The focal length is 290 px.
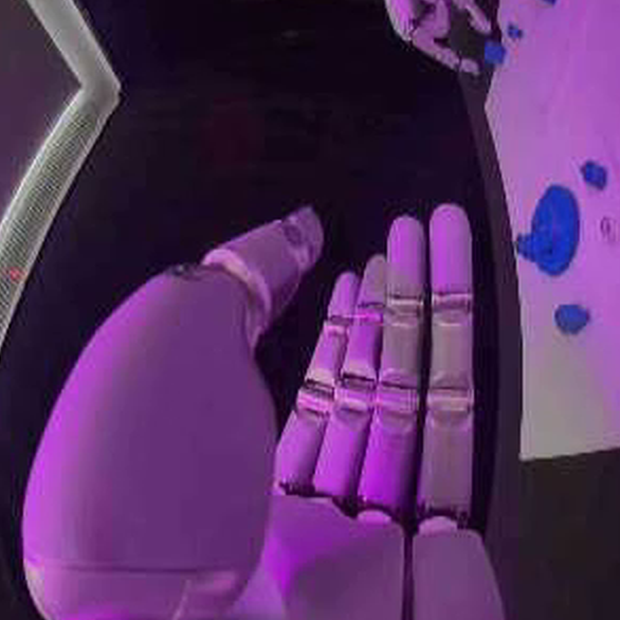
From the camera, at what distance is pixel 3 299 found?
72.4 centimetres

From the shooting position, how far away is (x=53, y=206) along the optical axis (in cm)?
98.8

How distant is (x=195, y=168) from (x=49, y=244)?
76.6 centimetres

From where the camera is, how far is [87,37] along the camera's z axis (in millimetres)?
1104

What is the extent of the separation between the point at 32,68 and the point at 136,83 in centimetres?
66.3

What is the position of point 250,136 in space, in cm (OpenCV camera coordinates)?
(-19.5, -50.1, 94.1)

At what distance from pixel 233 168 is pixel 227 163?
0.038 m

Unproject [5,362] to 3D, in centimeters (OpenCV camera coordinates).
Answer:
(-119.5, 16.1, 69.2)

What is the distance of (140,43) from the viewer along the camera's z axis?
1.251 metres

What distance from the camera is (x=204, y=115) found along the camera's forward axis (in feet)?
3.450

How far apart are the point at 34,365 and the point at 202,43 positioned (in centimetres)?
155.4

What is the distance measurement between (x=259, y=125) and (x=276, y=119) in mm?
64

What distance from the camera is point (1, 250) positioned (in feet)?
2.435

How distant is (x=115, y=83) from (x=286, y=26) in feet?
3.841

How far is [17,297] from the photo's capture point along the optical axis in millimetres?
793

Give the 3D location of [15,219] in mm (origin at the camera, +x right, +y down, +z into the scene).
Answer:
(-1312, -365, 815)

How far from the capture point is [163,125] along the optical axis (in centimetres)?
108.5

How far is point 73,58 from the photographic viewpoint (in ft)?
3.468
